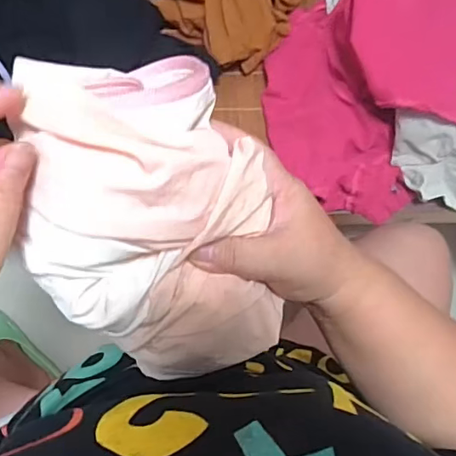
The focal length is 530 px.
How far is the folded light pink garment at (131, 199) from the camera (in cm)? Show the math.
Endpoints: (165, 58), (165, 379)
Physical size ~ 18.4 cm
Apparent size = 379 - 58 = 321 px
Depth = focal length * physical size / apparent size = 530 * 18.4 / 321 = 30.4 cm
